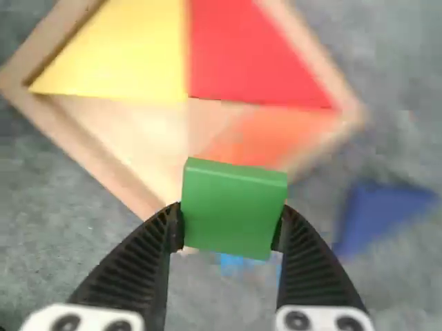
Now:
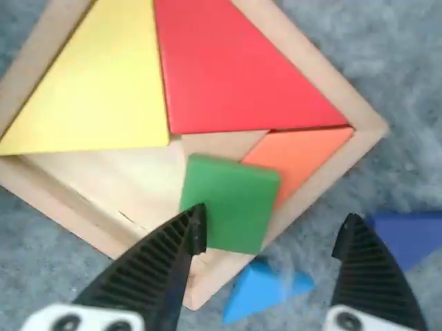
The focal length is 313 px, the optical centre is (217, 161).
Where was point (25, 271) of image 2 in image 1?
[44, 207]
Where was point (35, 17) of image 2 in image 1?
out of view
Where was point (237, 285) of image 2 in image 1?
hidden
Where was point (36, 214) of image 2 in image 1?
[61, 155]
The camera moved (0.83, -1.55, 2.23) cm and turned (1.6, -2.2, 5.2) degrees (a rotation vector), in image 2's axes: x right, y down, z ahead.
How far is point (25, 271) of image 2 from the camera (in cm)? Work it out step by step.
In image 1: (44, 207)
Lens distortion: small
With the camera's turn undone = (44, 207) rotated by (-1.6, 2.2, -5.2) degrees = (64, 230)
Disparity in y = 230 − 271 = -41 px
Pixels from centre = 230 − 161 = 69 px
Depth = (focal length × move down − pixels from centre × move ahead) ÷ disparity = (313 × (-1.55) − 69 × 2.23) ÷ (-41) = (-485.15 − 153.87) ÷ (-41) = -639.02 ÷ (-41) = 15.6 cm
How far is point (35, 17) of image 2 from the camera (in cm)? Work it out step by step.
In image 1: out of view, so can't triangulate
Depth by eye ≈ 11.5 cm
